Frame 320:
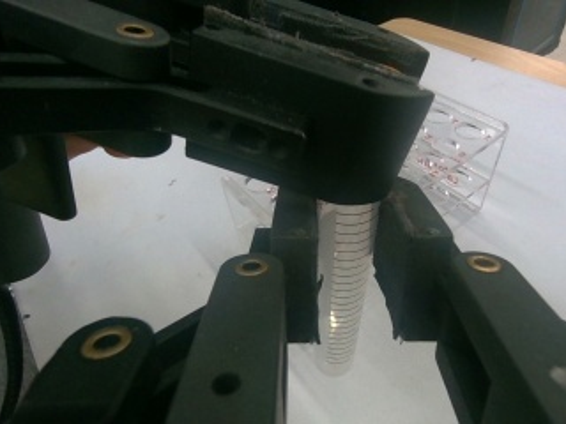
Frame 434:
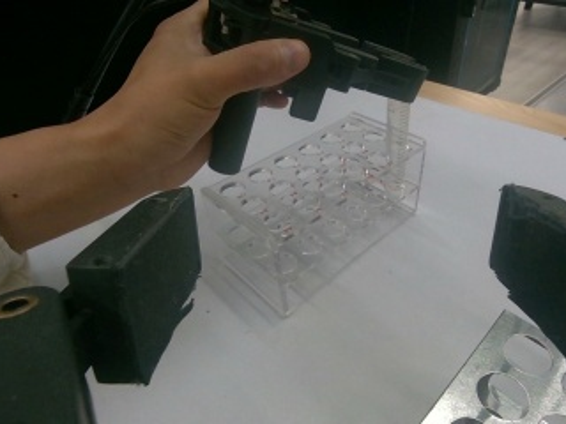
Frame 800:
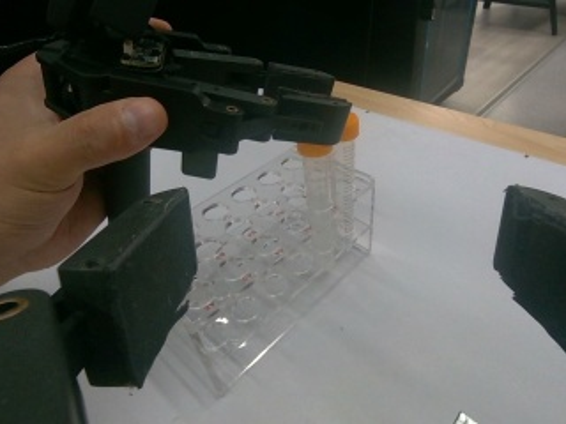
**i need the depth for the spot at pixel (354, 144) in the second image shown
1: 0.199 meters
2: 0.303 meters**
2: 0.303 meters

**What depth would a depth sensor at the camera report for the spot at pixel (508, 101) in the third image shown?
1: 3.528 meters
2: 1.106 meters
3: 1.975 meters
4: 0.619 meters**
3: 1.975 meters

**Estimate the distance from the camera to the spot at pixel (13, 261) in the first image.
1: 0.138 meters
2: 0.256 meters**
1: 0.138 meters

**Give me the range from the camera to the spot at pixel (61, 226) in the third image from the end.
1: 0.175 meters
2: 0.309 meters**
2: 0.309 meters

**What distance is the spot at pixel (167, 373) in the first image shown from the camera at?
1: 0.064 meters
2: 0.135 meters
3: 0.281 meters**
1: 0.064 meters

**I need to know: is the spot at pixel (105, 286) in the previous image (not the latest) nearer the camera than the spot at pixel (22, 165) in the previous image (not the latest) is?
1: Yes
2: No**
1: Yes

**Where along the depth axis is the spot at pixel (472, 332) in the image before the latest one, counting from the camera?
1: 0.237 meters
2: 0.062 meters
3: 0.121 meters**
1: 0.237 meters

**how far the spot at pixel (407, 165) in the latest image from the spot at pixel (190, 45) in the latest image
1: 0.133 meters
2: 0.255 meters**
2: 0.255 meters

